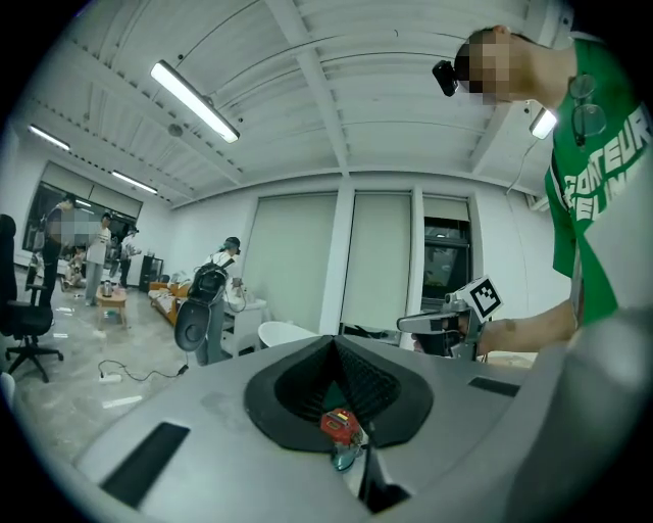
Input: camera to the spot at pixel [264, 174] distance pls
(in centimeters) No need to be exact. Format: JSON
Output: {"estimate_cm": 226}
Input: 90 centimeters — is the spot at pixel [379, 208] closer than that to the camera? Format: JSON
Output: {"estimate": false}
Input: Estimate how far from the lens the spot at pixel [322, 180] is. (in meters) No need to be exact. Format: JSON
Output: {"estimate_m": 2.11}
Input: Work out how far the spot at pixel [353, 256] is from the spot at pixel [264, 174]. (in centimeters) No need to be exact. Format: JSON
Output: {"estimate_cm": 199}
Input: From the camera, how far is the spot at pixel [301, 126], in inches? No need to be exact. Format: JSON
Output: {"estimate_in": 56}
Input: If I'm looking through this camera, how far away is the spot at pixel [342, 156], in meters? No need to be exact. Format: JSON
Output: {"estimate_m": 1.66}
